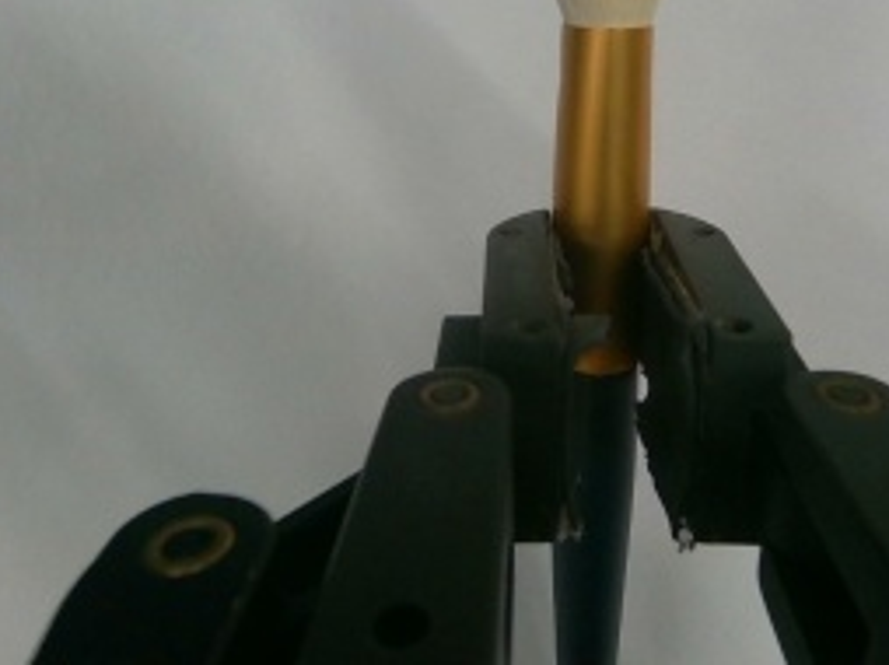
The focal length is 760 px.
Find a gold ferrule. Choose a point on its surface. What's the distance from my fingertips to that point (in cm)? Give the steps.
Where the fingertips would meet: pixel (591, 288), depth: about 11.2 cm
Gold ferrule: pixel (600, 169), depth: about 9.0 cm
Ahead = object depth - fingertip depth = 9.0 - 11.2 = -2.2 cm
Right of the fingertips: about -0.1 cm
Down from the fingertips: about -1.5 cm
Distance = sqrt(ahead^2 + right^2 + down^2) = sqrt((-2.2)^2 + (-0.1)^2 + (-1.5)^2) = 2.7 cm
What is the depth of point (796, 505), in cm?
7.0
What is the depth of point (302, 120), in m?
0.183
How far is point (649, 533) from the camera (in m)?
0.159
